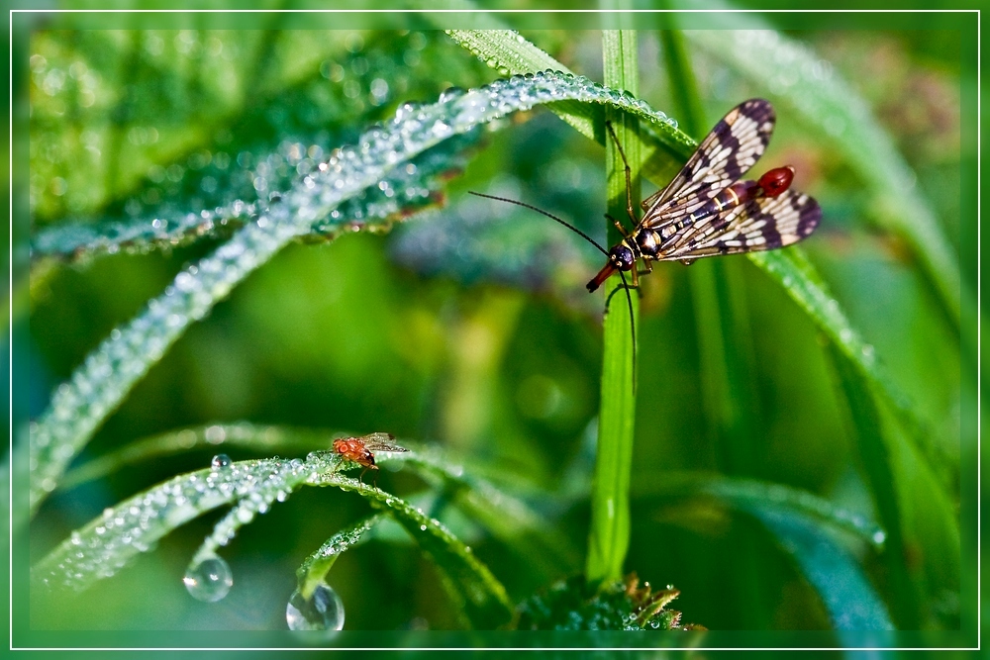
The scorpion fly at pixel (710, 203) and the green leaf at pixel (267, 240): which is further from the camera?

the scorpion fly

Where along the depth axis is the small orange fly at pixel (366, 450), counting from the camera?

9.6 cm

